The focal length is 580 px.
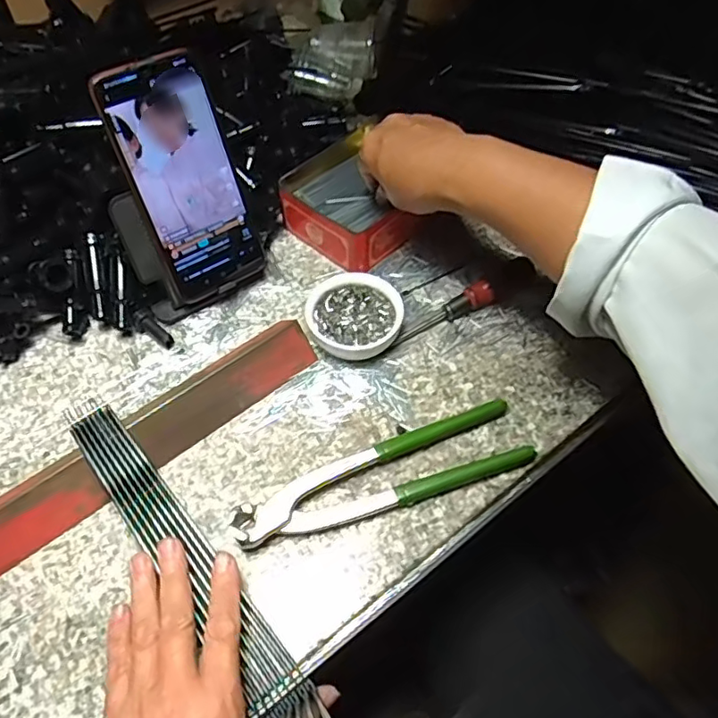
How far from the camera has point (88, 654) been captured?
0.327 meters

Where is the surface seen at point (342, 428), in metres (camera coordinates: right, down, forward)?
(-0.012, 0.049, 0.411)

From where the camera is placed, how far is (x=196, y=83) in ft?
1.301

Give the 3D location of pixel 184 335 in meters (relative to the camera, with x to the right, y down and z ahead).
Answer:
(-0.140, -0.019, 0.460)

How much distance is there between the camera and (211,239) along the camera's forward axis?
0.446 meters

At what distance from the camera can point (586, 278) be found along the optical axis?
0.324m

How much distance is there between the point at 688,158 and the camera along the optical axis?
502 millimetres

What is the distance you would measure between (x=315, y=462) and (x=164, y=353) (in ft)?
0.503

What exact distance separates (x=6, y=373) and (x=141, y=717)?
28.1 centimetres

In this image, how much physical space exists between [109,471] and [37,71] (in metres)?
0.346

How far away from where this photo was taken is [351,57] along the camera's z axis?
68.1 cm

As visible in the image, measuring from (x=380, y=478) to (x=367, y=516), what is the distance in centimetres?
2.8

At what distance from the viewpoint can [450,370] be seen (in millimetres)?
441

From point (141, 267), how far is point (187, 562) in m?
0.218

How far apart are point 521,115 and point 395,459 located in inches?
15.78

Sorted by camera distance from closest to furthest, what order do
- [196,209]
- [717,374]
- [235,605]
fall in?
[717,374], [235,605], [196,209]

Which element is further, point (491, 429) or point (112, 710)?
point (491, 429)

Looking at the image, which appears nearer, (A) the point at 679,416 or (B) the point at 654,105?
(A) the point at 679,416

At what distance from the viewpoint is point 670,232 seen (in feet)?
1.008

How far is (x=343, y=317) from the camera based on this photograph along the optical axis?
0.453 m

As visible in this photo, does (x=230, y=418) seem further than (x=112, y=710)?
Yes

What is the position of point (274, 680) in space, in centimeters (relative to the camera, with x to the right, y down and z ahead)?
(-4.6, 17.5, 31.8)

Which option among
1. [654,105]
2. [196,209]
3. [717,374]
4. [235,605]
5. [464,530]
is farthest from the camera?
[654,105]
